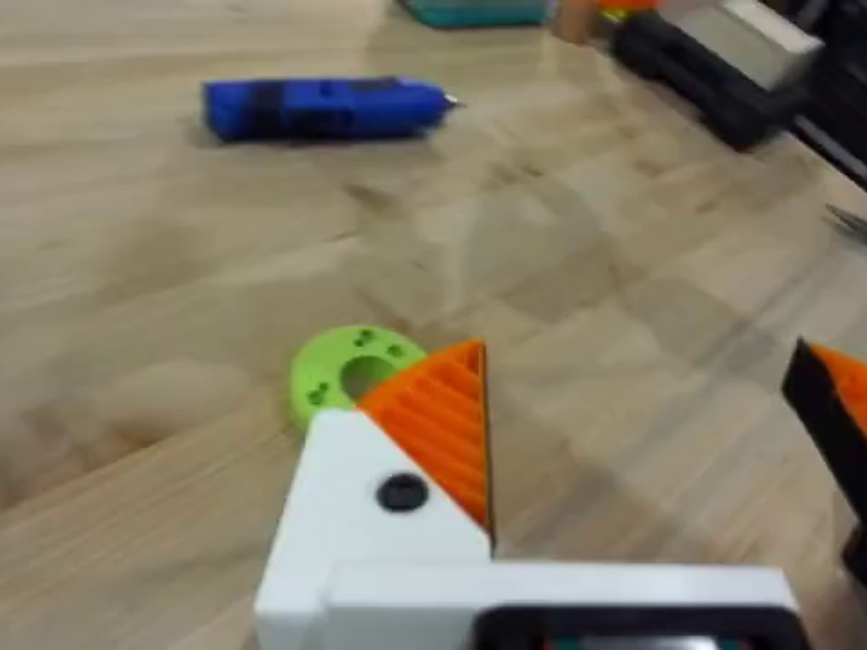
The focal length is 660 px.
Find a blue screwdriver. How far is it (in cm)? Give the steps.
Position in the image: (378, 107)
Edge pixels: (329, 78), (330, 137)
Apparent size = sqrt((330 - 329)^2 + (137 - 78)^2) = 59 px
Physical size: about 4.5 cm
Distance from the camera = focal length * physical size / apparent size = 660 * 4.5 / 59 = 50.3 cm
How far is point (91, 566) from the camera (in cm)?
29.1
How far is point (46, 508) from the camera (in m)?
0.299
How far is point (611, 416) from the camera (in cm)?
45.9
